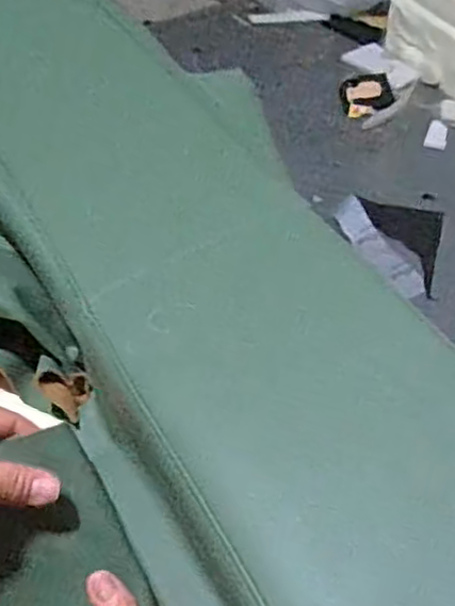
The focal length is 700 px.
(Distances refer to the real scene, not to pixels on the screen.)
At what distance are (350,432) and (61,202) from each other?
269mm

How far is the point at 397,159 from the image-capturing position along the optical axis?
4.440 feet

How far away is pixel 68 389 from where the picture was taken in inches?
19.74

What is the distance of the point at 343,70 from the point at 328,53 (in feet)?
0.306

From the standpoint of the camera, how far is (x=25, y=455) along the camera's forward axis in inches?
17.22

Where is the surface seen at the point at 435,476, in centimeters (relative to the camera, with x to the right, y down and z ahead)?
(10.9, 9.2, 35.9)

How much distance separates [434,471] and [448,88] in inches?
47.83

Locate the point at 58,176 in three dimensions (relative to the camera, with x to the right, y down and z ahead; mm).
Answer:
(-123, -90, 534)

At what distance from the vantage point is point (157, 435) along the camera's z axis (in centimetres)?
40.2

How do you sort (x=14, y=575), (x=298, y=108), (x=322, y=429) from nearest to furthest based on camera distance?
(x=322, y=429) → (x=14, y=575) → (x=298, y=108)

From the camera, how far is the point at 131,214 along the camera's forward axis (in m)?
0.501

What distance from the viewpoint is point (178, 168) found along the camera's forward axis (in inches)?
21.10

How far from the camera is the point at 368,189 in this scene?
1.313 m

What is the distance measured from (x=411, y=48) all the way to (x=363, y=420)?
127.8cm

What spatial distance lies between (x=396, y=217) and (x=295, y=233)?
79.4 centimetres

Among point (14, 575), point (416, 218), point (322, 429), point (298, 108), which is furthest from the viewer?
point (298, 108)

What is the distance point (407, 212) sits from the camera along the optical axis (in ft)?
4.030

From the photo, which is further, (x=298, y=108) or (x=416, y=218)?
(x=298, y=108)

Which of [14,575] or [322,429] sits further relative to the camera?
[14,575]

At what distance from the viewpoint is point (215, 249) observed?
0.472 metres

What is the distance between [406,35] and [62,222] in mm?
1188

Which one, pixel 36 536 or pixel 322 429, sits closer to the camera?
pixel 322 429

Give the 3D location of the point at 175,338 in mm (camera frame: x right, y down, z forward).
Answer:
(-32, 23, 432)
